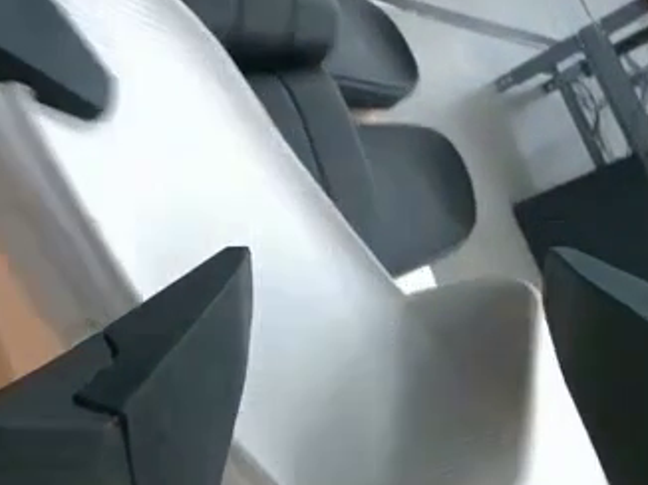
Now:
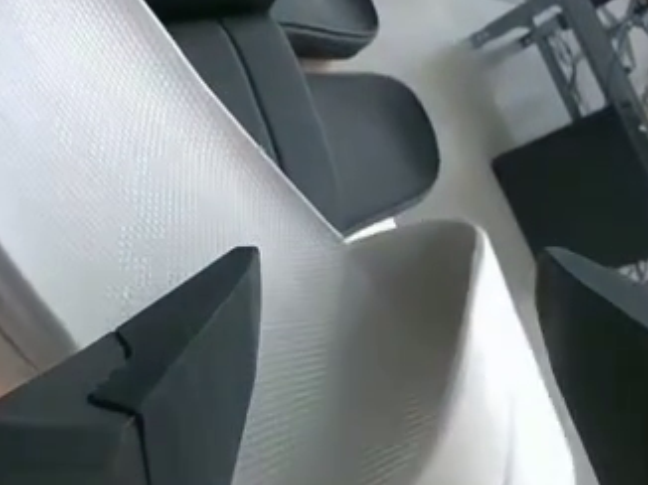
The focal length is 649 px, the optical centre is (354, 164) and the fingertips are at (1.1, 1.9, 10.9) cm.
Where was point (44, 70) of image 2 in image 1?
[157, 129]
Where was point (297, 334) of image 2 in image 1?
[361, 387]
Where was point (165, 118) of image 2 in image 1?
[251, 169]
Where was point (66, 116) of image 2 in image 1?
[175, 168]
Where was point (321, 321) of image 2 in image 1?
[382, 374]
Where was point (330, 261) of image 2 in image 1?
[391, 313]
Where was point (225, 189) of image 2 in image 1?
[302, 238]
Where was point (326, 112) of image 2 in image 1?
[374, 162]
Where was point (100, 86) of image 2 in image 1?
[200, 140]
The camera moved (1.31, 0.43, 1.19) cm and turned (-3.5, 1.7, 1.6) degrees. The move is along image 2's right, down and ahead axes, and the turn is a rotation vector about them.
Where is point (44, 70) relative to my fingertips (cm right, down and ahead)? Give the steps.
Match in image 1: (157, 129)
Lens distortion: small
With the camera's turn undone = (157, 129) rotated by (3.5, -1.7, -1.6) degrees = (133, 94)
Disparity in x = 133 − 44 = 89 px
Pixels from centre = 133 − 354 = -221 px
Depth = (focal length × move right − pixels from centre × move ahead) ÷ disparity = (649 × 1.31 − (-221) × 1.19) ÷ 89 = (850.19 − (-262.99)) ÷ 89 = 1113.18 ÷ 89 = 12.5 cm
Right of the camera = (x − centre x) × depth ÷ focal length = (44 − 354) × 12.5 ÷ 649 = -6.0 cm
Down from the camera = (y − centre y) × depth ÷ focal length = (70 − 164) × 12.5 ÷ 649 = -1.8 cm
Offset = (right, down, depth) − fingertips = (-6.0, -1.8, 12.5) − (1.1, 1.9, 10.9) = (-7.1, -3.7, 1.6) cm
Would the fingertips close on that exact spot? no
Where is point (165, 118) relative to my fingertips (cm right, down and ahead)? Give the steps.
Match in image 1: (251, 169)
Lens distortion: small
With the camera's turn undone = (251, 169) rotated by (3.5, -1.7, -1.6) degrees = (231, 132)
Disparity in x = 231 − 165 = 66 px
Pixels from centre = 231 − 354 = -123 px
Depth = (focal length × move right − pixels from centre × move ahead) ÷ disparity = (649 × 1.31 − (-123) × 1.19) ÷ 66 = (850.19 − (-146.37)) ÷ 66 = 996.56 ÷ 66 = 15.1 cm
Right of the camera = (x − centre x) × depth ÷ focal length = (165 − 354) × 15.1 ÷ 649 = -4.4 cm
Down from the camera = (y − centre y) × depth ÷ focal length = (118 − 164) × 15.1 ÷ 649 = -1.1 cm
Offset = (right, down, depth) − fingertips = (-4.4, -1.1, 15.1) − (1.1, 1.9, 10.9) = (-5.5, -3.0, 4.2) cm
Would the fingertips close on that exact spot? no
